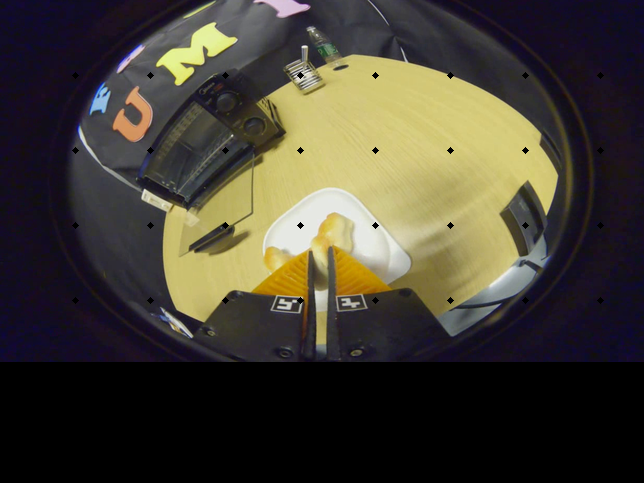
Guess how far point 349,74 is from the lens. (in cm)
About 35.1 centimetres from the camera.

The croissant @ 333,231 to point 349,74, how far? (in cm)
Just about 43.1 centimetres.

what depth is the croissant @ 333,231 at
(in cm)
13.9 centimetres.

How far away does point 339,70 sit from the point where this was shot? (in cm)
39.3 centimetres.

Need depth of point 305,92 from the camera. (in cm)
Depth: 37.5 centimetres.

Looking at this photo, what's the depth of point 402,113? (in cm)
It's about 20.7 centimetres away.

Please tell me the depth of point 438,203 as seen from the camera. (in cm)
Somewhere near 13.1 centimetres.

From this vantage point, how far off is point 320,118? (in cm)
Estimated at 28.3 centimetres.

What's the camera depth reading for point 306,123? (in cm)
It's about 29.3 centimetres away.

